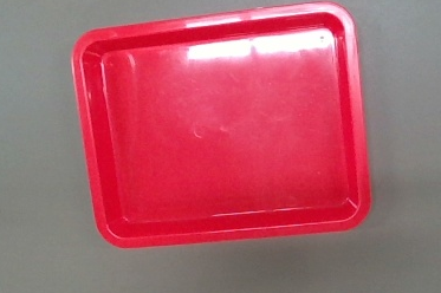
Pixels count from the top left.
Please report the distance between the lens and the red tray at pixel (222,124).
21.9 inches
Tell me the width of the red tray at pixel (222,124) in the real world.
13.0 inches
